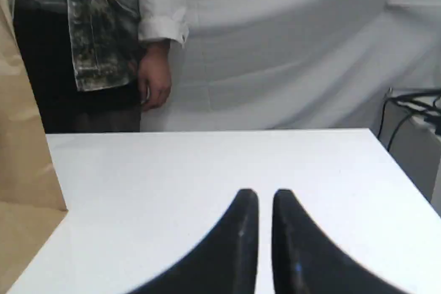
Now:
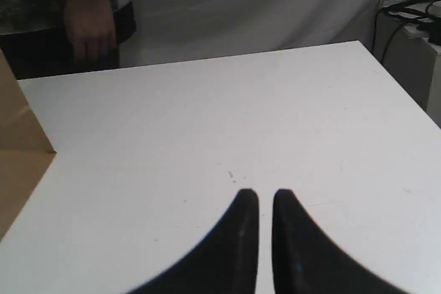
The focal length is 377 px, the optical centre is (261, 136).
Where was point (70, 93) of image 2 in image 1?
[89, 152]
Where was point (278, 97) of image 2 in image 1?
[288, 177]
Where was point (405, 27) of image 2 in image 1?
[413, 118]
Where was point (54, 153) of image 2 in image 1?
[66, 211]
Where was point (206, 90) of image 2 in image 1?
[219, 162]
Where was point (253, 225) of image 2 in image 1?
on the gripper
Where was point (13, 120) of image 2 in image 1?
[36, 177]
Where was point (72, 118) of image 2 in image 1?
[88, 177]
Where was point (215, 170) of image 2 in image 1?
hidden
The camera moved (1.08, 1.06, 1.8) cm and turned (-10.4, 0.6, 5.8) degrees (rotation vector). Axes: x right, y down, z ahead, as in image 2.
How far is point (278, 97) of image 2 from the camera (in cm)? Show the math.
Same point in image 1: (288, 177)
Lens distortion: small
Corrected for the turn = (288, 177) rotated by (10.4, -0.6, -5.8) degrees = (284, 106)
Disparity in y = 106 - 97 = 9 px, too small to triangulate
Depth: about 55.3 cm
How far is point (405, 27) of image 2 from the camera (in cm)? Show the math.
Same point in image 1: (413, 118)
Lens distortion: small
Corrected for the turn = (413, 118) rotated by (10.4, -0.6, -5.8) degrees = (407, 33)
Disparity in y = 33 - 27 = 6 px, too small to triangulate
Depth: about 118.7 cm
